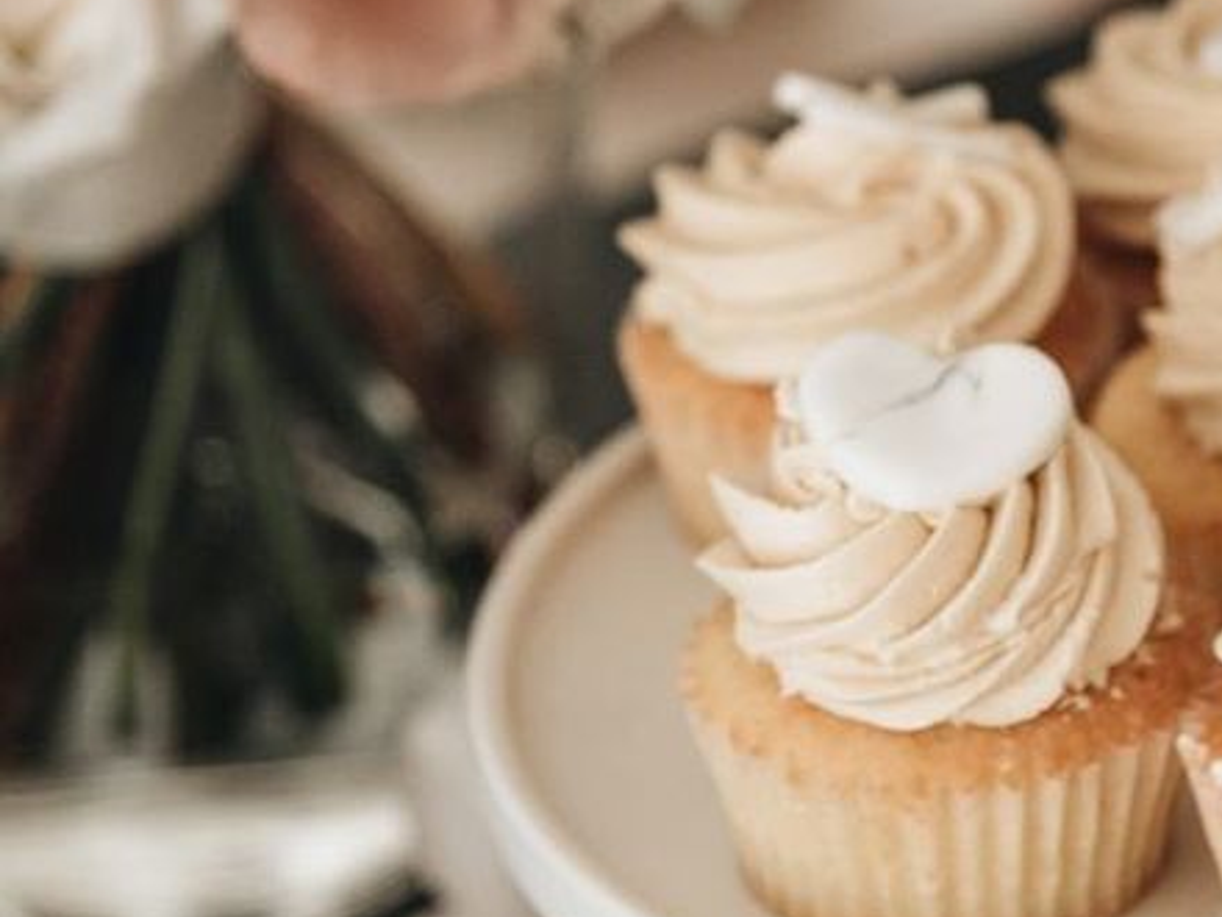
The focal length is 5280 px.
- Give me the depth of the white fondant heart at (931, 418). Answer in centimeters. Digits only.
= 67.7
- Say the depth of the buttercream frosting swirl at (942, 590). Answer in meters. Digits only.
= 0.671
